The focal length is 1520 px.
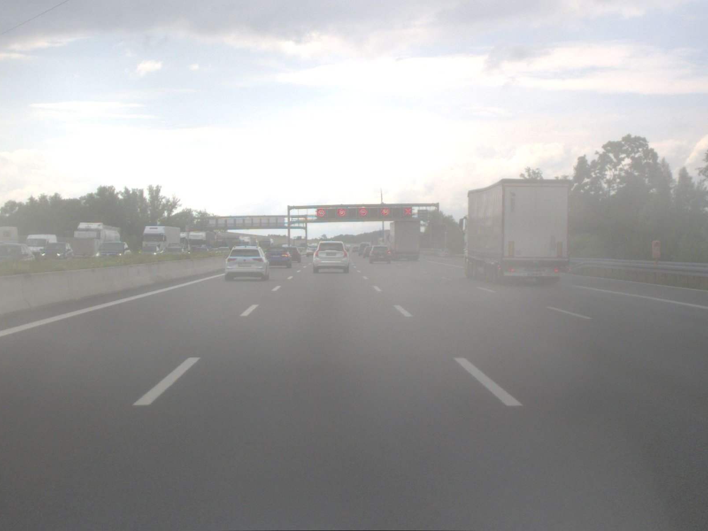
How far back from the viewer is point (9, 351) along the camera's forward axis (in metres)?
21.2

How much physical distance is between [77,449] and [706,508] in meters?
4.69

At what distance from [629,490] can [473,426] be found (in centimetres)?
326

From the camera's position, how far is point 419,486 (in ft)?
31.8

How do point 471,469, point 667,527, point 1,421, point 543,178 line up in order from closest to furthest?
point 667,527, point 471,469, point 1,421, point 543,178

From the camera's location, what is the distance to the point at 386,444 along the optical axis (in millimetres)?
11644

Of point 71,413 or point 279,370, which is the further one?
point 279,370

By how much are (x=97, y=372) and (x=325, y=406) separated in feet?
14.7

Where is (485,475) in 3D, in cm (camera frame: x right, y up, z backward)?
(86, -137, -994)

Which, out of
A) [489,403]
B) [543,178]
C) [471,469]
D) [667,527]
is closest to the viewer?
[667,527]

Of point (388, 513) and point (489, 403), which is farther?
point (489, 403)

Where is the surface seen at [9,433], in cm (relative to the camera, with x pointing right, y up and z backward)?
(-271, -131, -1192)

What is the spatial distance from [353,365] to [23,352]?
16.0 feet

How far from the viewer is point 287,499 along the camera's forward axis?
356 inches

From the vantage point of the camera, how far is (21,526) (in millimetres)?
8106

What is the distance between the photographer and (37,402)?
47.3 feet

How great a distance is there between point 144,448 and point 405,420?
8.58 feet

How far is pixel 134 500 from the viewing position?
8947 millimetres

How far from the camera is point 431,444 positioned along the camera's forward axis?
11651 millimetres

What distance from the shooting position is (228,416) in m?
13.2

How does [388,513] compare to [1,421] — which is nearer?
[388,513]

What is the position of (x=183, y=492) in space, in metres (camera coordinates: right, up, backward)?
(-1.03, -1.37, -9.19)

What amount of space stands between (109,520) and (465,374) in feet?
31.9
